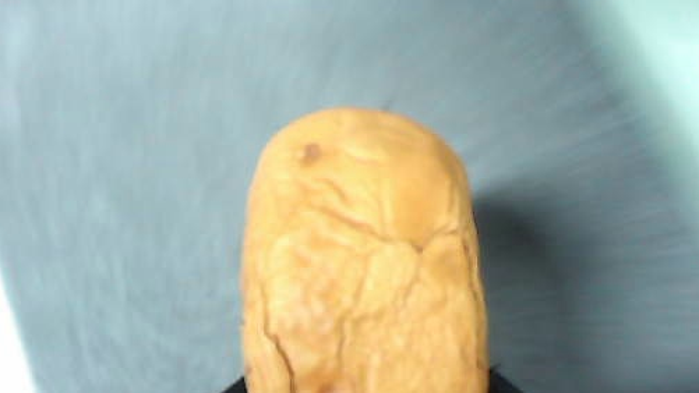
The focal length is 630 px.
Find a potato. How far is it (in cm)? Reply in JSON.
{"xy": [363, 332], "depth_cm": 10.4}
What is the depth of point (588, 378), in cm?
18.7
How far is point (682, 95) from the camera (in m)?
0.147
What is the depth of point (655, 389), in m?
0.184
